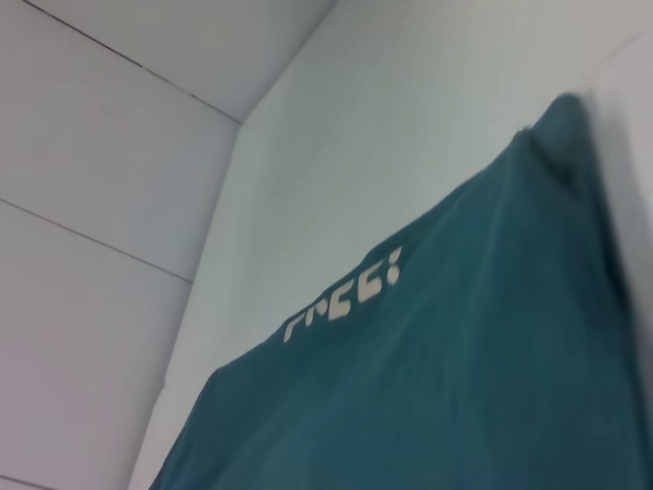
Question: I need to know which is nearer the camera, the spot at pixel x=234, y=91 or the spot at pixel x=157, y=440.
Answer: The spot at pixel x=157, y=440.

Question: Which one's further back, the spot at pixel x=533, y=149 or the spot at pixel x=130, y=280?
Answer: The spot at pixel x=130, y=280.

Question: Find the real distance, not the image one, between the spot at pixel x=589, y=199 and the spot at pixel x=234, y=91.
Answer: 101.0 cm.

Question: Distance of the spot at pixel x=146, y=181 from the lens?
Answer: 114.2 cm.

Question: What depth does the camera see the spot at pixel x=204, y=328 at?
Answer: 91.5 cm.

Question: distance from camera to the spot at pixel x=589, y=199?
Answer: 34.1 cm.

